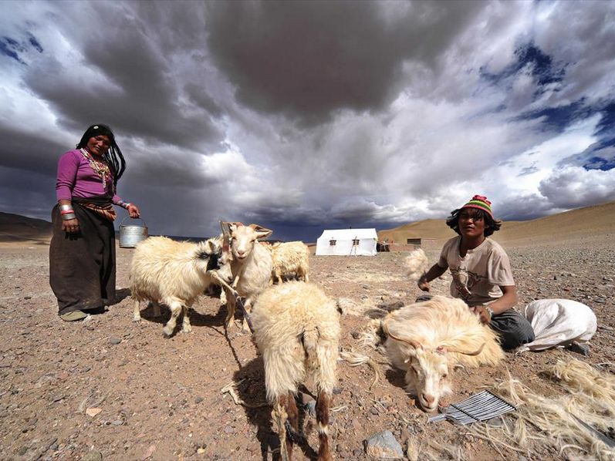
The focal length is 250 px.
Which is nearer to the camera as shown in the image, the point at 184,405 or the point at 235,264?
the point at 184,405

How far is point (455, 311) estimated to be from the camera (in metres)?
3.47

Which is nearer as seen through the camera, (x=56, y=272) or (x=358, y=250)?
(x=56, y=272)

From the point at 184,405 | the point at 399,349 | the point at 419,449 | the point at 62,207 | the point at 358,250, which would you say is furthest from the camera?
the point at 358,250

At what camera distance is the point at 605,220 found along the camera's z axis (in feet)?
125

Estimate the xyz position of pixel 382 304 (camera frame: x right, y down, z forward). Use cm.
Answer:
(182, 182, 601)

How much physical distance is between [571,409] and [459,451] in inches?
50.5

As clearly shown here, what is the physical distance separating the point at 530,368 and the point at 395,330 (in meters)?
1.74

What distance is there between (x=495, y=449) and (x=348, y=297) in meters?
4.63

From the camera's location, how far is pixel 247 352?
371 centimetres

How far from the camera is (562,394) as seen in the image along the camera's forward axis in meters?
2.64

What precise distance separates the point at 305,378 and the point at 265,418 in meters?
0.59

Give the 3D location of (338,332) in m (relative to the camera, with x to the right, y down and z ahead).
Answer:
(0.30, 0.99, 2.39)

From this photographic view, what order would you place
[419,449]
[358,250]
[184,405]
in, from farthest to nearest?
[358,250] → [184,405] → [419,449]

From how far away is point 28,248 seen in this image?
22.0 m

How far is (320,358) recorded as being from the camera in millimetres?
2178

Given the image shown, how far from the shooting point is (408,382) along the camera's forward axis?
9.64 ft

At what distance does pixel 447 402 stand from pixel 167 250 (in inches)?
209

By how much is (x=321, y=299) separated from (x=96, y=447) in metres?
2.26

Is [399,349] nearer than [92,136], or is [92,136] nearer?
[399,349]

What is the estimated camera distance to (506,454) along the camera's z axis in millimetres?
2010

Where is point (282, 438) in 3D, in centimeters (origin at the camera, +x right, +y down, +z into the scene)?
(-19, 162, 194)

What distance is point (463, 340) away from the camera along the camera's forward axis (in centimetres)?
318
